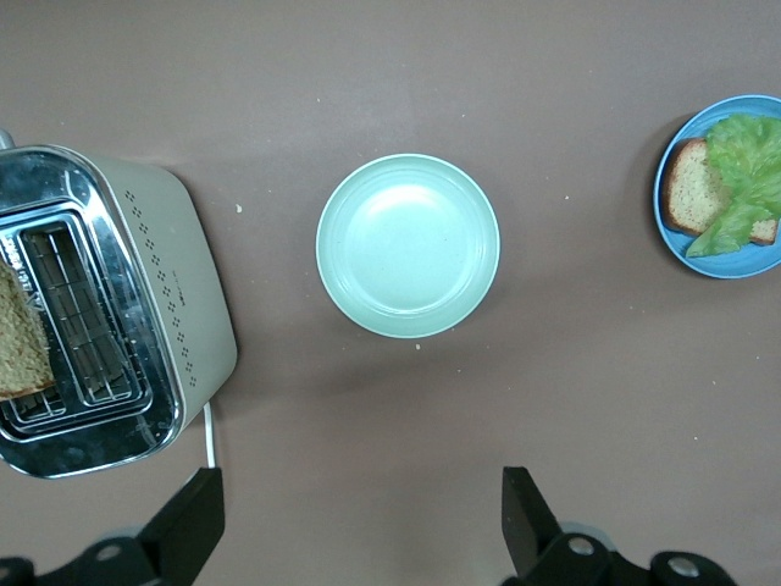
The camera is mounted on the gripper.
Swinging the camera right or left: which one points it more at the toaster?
left

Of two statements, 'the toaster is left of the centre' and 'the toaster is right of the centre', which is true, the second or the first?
the first

